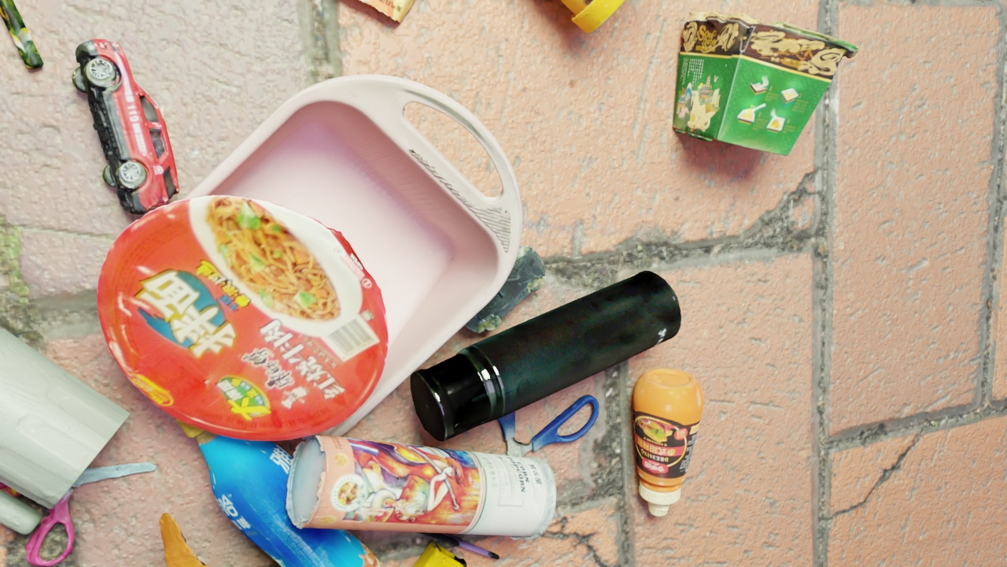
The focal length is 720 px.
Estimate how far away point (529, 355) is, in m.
0.593
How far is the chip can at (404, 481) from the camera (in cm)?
58.7
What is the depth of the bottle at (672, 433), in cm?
70.6
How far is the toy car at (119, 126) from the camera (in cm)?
51.0
